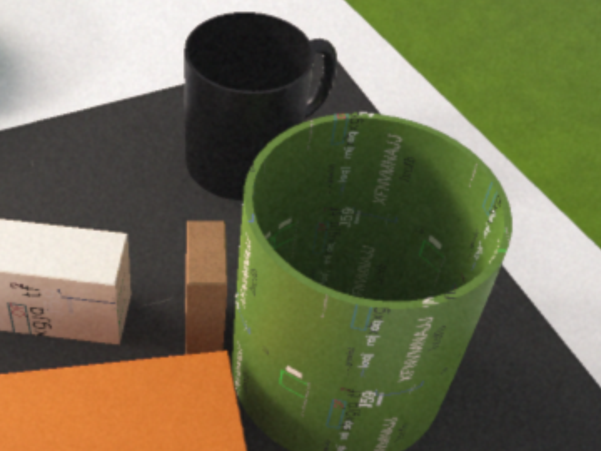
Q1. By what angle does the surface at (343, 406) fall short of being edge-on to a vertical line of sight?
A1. 1°

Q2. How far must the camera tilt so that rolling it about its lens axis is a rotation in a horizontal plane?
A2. 43°

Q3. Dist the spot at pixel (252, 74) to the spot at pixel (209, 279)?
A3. 22 centimetres

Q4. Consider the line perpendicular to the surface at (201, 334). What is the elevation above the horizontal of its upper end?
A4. 0°

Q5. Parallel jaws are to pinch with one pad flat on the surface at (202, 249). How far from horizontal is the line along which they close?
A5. 90°

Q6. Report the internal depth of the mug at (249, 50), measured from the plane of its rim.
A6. 9 centimetres

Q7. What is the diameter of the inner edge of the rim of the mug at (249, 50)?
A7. 8 centimetres

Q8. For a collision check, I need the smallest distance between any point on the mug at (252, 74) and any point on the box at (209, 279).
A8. 9 centimetres

